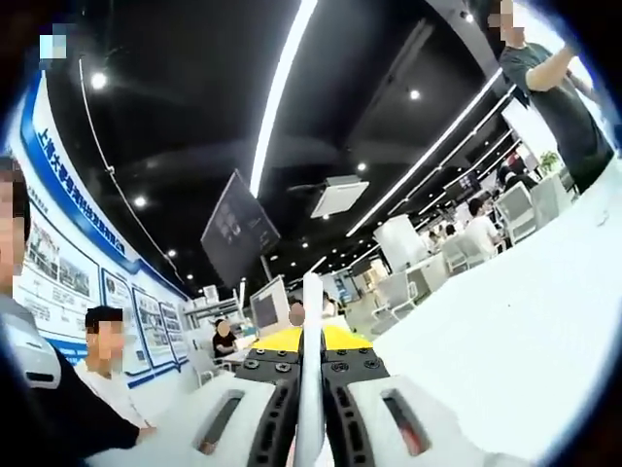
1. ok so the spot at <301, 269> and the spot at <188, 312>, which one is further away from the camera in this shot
The spot at <301, 269>
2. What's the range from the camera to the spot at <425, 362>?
1.1 ft
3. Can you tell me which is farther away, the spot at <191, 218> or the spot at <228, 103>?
The spot at <191, 218>
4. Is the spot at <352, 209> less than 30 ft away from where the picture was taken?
Yes
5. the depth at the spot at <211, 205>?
9.2 ft
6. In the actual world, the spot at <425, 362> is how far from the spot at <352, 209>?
15.0 ft
